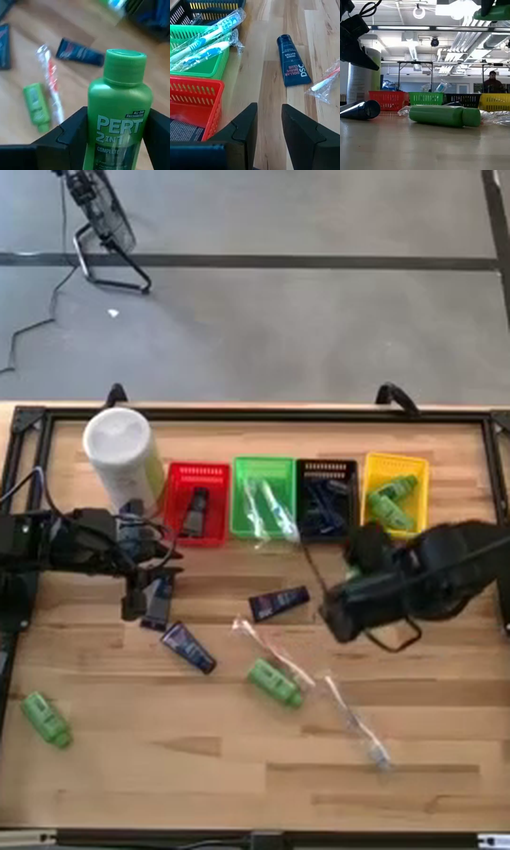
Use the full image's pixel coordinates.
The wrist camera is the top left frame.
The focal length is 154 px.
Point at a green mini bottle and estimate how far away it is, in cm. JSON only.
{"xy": [118, 117], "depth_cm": 7.8}
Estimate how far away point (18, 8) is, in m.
0.329
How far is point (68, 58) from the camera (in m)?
0.309
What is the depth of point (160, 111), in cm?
31.6
